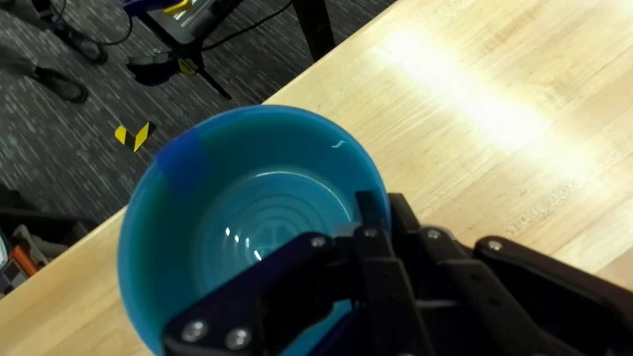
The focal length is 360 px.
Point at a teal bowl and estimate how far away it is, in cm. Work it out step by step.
Pixel: (154, 257)
Opposite edges: (118, 275), (352, 138)
Size in the image = √((352 - 118)² + (275 - 138)²) = 271 px
Actual size ≈ 12.4 cm
Distance = focal length × actual size / size in the image = 360 × 12.4 / 271 = 16.5 cm
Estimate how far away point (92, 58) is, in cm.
159.2
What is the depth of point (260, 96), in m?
1.433
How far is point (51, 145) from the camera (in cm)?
159.4
